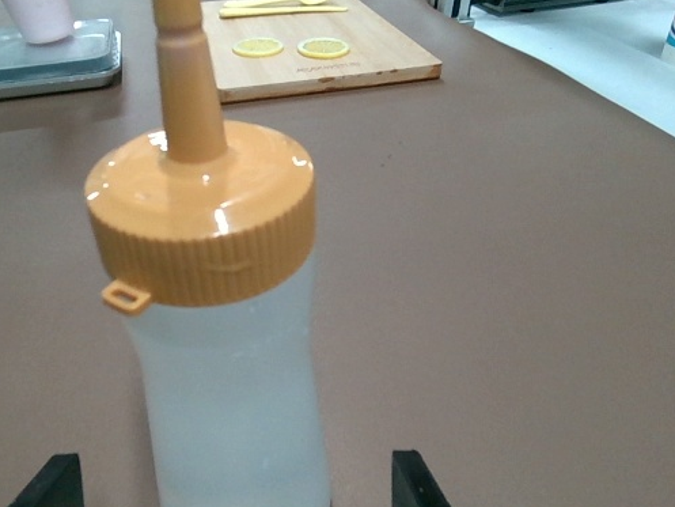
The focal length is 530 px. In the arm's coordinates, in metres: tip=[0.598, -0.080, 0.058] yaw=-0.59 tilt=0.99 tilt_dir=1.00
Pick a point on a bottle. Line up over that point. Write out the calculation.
Bottle: pixel (203, 204)
Where the gripper would land: (238, 458)
Gap right in the picture ≈ -0.001 m
Gap up in the picture ≈ 0.004 m
Picture right, in the arm's axes = (cos(yaw), sin(yaw)) = (cos(-0.59), sin(-0.59)) = (0.831, -0.556)
Picture up, in the arm's axes = (-sin(yaw), cos(yaw)) = (0.556, 0.831)
Move = gap right × picture right + gap up × picture up = -0.001 × (0.831, -0.556) + 0.004 × (0.556, 0.831) = (0.001, 0.004) m
Target = tip + move = (0.598, -0.080) + (0.001, 0.004) = (0.599, -0.076) m
Length of the move = √(0.001² + 0.004²) = 0.004 m
Already lined up (within 0.02 m)? 0.004 < 0.02, so yes
